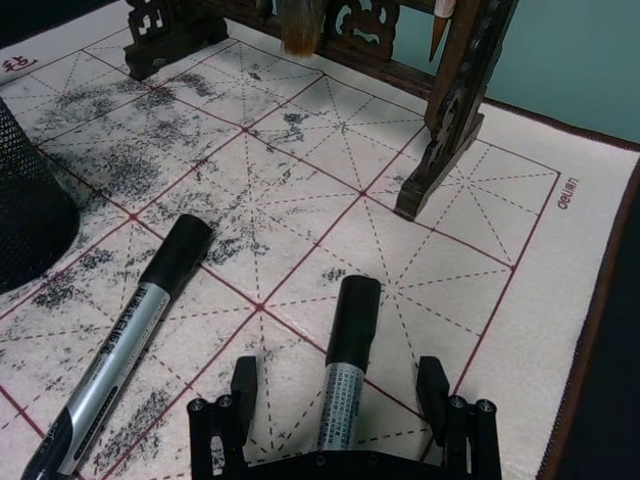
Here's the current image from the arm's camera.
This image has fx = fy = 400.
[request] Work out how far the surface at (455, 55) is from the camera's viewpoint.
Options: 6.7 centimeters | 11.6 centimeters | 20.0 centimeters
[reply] 20.0 centimeters
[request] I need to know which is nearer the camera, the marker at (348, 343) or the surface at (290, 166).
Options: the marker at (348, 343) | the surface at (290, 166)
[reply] the marker at (348, 343)
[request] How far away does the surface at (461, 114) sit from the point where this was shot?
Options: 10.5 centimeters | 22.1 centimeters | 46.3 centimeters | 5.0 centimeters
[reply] 22.1 centimeters
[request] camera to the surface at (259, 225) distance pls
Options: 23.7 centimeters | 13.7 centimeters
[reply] 23.7 centimeters
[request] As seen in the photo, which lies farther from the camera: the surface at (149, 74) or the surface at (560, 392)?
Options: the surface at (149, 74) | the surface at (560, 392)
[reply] the surface at (149, 74)
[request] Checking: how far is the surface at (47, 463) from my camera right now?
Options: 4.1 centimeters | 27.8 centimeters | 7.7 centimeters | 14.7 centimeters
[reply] 14.7 centimeters
